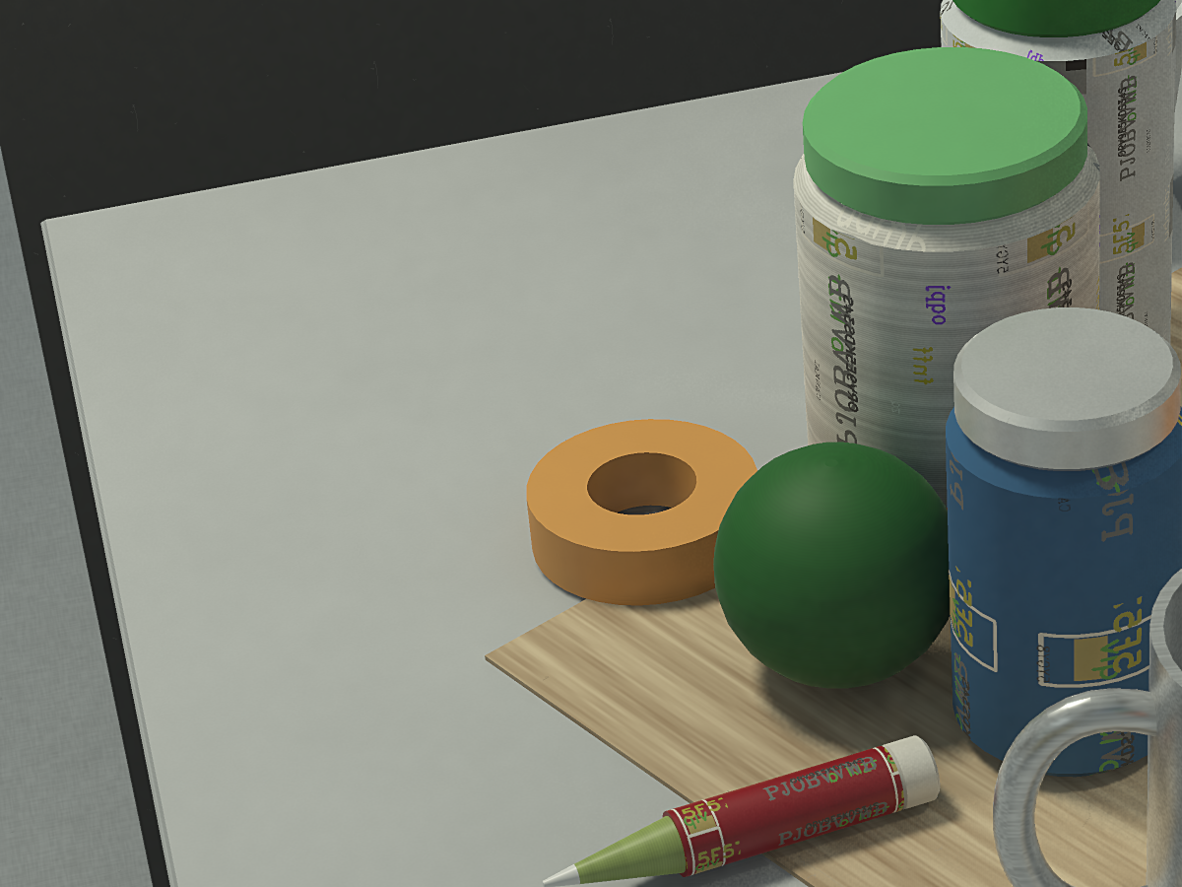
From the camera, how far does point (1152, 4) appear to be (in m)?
0.94

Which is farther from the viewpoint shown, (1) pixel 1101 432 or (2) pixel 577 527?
(2) pixel 577 527

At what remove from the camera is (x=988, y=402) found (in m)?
0.81

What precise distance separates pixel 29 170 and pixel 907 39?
0.37 meters

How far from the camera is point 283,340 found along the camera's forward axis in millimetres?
1084

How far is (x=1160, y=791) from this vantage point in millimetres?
755

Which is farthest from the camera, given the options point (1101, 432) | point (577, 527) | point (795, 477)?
point (577, 527)

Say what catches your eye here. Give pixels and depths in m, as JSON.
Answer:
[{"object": "marker", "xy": [767, 815], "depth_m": 0.841}, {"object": "jar", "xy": [1060, 520], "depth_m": 0.813}]

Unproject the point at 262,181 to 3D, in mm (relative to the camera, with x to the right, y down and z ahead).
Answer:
(-117, -93, 1175)

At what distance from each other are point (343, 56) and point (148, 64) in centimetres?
7.8

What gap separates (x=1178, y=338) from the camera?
103.7cm

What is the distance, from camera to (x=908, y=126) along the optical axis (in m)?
0.89

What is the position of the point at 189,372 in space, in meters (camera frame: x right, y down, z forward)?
(-0.130, -0.023, 1.072)

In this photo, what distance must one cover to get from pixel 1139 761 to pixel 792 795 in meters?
0.10

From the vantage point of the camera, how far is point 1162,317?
3.281 ft

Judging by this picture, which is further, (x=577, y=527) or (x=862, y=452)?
(x=577, y=527)

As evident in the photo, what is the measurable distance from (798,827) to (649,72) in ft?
1.90

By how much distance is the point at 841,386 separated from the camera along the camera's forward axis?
913 millimetres
